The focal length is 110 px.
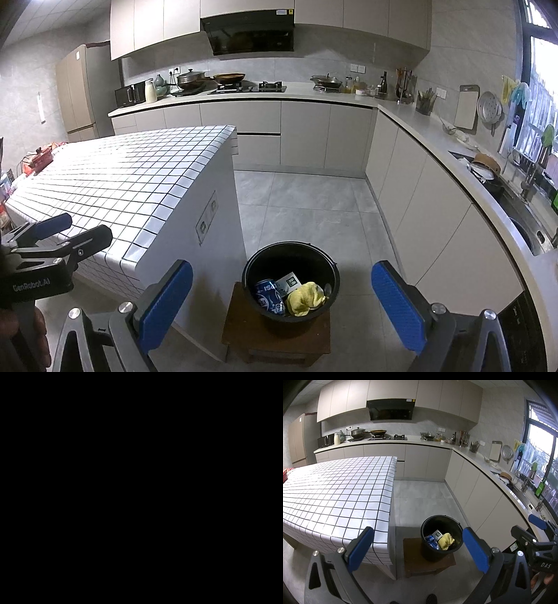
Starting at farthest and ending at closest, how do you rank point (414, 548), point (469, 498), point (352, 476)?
point (469, 498), point (414, 548), point (352, 476)

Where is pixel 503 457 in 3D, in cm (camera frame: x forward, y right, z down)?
(112.7, 133.4, -62.9)

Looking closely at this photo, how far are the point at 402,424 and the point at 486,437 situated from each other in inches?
66.28

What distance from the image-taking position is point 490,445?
1347mm

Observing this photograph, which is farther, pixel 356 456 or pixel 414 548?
pixel 356 456

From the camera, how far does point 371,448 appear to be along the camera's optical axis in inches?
61.34

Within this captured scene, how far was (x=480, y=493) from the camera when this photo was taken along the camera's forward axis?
1113mm

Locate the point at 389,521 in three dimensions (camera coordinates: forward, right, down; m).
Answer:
(0.305, -0.085, 0.072)

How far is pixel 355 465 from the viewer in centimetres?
56.8

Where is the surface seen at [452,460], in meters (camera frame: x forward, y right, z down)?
(1.787, 0.653, -0.686)

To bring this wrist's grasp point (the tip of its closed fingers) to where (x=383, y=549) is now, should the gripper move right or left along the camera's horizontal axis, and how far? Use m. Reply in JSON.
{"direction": "left", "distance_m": 0.085}

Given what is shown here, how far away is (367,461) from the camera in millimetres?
623

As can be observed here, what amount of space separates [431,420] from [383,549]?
2.376 meters

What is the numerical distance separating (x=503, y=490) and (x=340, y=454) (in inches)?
99.17

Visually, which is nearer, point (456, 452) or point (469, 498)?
point (469, 498)

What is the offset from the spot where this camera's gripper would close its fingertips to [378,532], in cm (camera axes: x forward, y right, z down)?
(13.1, -10.6, 5.9)

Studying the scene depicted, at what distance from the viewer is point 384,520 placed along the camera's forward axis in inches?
11.78

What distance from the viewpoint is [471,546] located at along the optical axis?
0.273 feet

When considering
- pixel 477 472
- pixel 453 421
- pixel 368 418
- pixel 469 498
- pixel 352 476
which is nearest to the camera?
pixel 352 476

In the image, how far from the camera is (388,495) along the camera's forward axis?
0.395 metres

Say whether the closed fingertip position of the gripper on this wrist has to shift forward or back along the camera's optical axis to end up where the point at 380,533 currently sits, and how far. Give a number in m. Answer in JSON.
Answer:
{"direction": "forward", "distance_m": 0.130}

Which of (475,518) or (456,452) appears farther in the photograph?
(456,452)

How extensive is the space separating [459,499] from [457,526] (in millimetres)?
1156

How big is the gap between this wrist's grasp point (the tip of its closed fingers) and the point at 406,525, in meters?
1.225

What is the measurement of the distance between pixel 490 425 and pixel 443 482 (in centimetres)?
159.5

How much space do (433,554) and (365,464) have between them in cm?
65.9

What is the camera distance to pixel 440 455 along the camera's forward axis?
180.2 centimetres
